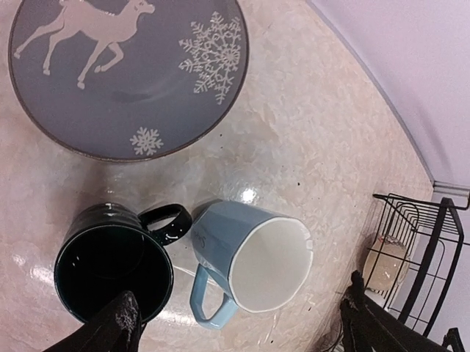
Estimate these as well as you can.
[request] If the wrist camera were remounted upside down, on which side of the gripper would the dark green mug @ x=110, y=256 show up in its photos, left or right?
[reply] right
[request] To reach the beige bowl @ x=384, y=275 from the image centre, should the gripper move away from or towards the image's left edge?
[reply] away from
